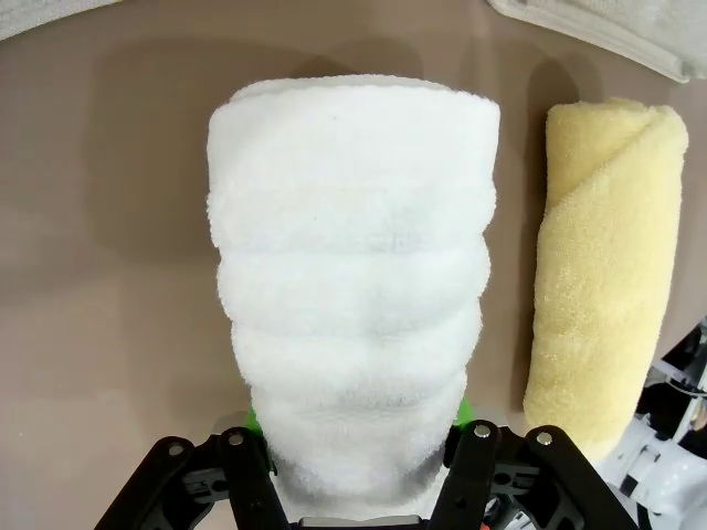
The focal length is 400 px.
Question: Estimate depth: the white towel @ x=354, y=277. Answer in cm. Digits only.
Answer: 8.6

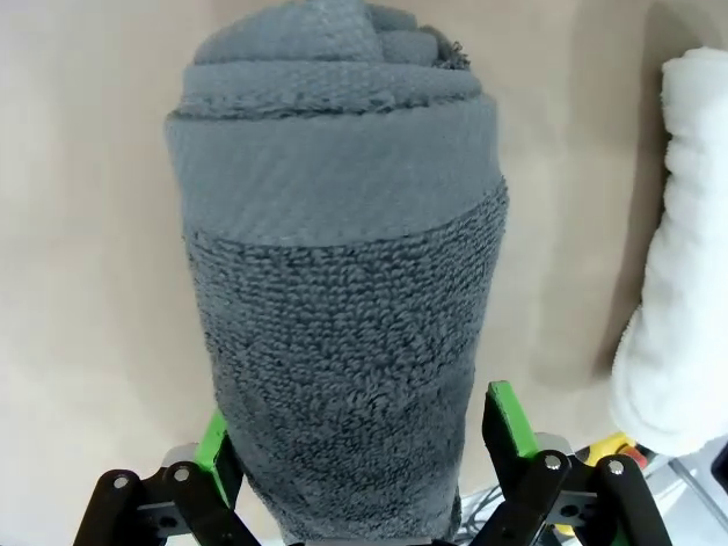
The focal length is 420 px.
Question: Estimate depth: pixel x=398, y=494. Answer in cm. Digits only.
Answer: 10.1

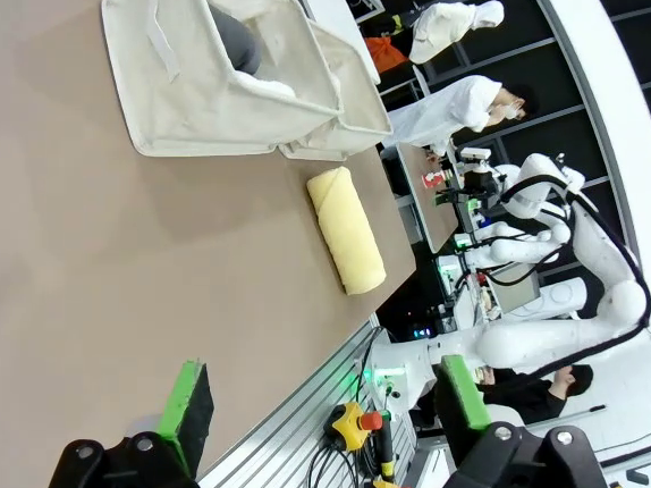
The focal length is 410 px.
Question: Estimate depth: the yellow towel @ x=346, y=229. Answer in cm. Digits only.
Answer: 66.9

